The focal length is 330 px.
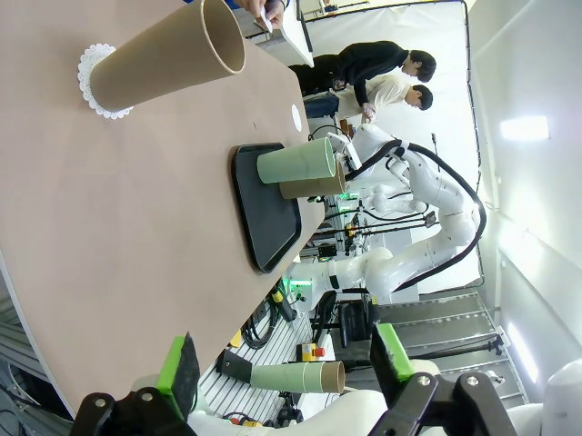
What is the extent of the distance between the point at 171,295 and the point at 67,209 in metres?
0.18

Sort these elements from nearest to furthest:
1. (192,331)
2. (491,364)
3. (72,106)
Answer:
(72,106) < (192,331) < (491,364)

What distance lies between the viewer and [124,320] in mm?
309

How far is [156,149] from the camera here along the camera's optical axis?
39.8 centimetres

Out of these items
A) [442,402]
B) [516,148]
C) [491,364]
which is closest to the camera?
[442,402]

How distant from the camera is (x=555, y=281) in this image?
2513 millimetres

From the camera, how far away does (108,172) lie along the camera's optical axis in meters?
0.31

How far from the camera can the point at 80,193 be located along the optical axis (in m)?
0.28

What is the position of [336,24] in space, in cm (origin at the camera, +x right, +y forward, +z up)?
(41.5, 263.2, 182.9)

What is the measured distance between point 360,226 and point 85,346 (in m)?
2.68

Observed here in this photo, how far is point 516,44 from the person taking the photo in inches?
95.55

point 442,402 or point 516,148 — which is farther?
point 516,148

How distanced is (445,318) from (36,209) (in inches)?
187.52

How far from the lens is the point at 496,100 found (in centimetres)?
318.0

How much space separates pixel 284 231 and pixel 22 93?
2.151ft

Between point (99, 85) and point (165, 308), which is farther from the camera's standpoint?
point (165, 308)

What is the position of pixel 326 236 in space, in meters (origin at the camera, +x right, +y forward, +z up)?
(0.298, 2.711, -0.115)

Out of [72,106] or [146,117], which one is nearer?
[72,106]

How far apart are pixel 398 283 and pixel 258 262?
0.63 metres

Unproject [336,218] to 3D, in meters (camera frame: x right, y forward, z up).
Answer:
(0.365, 2.645, 0.035)

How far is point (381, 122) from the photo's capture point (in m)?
2.96

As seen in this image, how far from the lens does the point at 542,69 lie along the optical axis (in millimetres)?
2147

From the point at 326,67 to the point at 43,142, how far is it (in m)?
2.25
